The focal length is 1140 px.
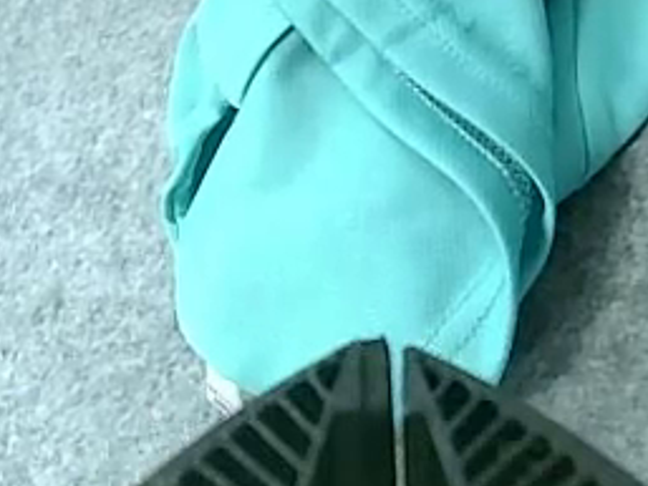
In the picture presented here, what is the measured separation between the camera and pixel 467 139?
24.0 centimetres

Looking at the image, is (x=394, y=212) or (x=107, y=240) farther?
(x=107, y=240)

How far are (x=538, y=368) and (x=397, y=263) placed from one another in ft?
0.13

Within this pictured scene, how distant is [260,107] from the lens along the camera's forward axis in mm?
277

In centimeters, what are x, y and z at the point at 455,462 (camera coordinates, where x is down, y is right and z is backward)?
(2.1, 1.3, -10.9)

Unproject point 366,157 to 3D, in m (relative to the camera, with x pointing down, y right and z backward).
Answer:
(-0.019, 0.010, -0.255)

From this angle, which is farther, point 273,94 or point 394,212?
point 273,94

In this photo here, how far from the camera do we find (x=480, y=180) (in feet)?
0.77

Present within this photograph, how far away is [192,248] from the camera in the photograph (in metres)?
0.29

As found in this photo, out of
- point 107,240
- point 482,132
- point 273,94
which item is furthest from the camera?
point 107,240

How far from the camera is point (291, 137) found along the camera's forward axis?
269 mm

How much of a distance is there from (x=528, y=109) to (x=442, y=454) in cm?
14.3

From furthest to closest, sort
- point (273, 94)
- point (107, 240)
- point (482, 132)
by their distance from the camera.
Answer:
1. point (107, 240)
2. point (273, 94)
3. point (482, 132)

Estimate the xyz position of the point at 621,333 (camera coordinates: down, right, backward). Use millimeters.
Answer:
(19, 63, -238)

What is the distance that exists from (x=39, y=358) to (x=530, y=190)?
7.24 inches

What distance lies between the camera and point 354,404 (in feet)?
0.40

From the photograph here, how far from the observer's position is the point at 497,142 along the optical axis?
23.6cm

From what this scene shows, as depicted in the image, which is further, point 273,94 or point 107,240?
point 107,240

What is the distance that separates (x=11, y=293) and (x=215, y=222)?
0.392ft

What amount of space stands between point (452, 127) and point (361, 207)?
0.03 metres

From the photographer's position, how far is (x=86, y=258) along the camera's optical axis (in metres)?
0.36

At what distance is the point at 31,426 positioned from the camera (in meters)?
0.35

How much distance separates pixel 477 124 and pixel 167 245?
0.13 metres
